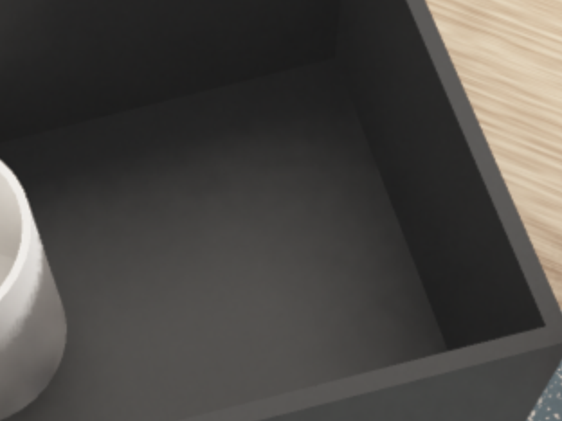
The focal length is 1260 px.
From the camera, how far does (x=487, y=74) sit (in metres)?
0.582

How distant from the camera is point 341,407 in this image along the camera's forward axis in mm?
388

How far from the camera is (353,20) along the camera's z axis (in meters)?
0.530

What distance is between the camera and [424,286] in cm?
52.7

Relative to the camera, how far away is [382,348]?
20.27 inches

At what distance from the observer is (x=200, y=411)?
0.500 meters

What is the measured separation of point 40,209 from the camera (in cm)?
54.2

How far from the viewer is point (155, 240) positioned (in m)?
0.536

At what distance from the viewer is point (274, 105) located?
0.569m
